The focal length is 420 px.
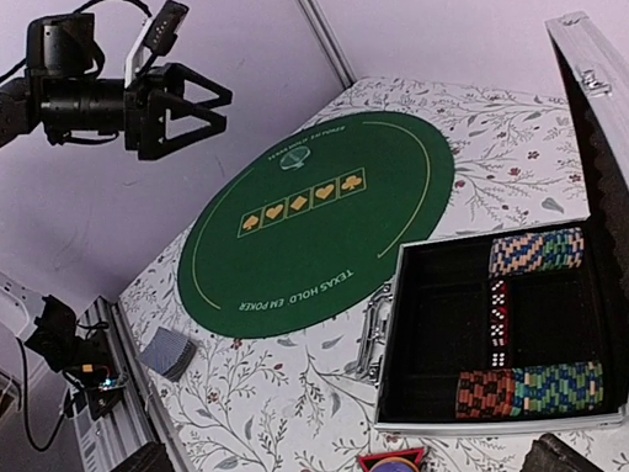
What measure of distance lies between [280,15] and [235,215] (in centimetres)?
44.4

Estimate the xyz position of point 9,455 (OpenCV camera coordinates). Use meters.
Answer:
(-0.608, 0.415, 0.595)

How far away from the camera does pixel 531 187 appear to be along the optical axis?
45.3 cm

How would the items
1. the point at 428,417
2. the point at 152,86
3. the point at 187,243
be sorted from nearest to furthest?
the point at 428,417 < the point at 152,86 < the point at 187,243

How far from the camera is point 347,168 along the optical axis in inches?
26.08

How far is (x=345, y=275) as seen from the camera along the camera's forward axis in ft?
1.655

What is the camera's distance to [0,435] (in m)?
0.653

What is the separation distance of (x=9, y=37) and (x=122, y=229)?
43.7 cm

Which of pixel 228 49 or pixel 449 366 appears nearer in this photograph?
pixel 449 366

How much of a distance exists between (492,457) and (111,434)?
1.632 ft

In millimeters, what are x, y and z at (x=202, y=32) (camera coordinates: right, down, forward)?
(-224, -398, 742)

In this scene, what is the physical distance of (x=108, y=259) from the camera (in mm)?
787

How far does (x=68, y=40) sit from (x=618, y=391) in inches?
21.95

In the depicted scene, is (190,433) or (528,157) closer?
(190,433)

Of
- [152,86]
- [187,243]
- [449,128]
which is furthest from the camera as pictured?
[187,243]

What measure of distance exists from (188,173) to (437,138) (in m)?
0.494

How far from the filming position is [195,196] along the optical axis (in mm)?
853

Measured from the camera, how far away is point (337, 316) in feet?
1.537

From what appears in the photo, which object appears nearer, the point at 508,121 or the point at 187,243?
the point at 508,121

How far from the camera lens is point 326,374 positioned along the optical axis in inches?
16.56

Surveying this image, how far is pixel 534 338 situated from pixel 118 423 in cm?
54.2

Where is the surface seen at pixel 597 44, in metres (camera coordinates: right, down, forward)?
(0.161, -0.113, 0.187)

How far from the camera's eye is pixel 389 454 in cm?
32.0
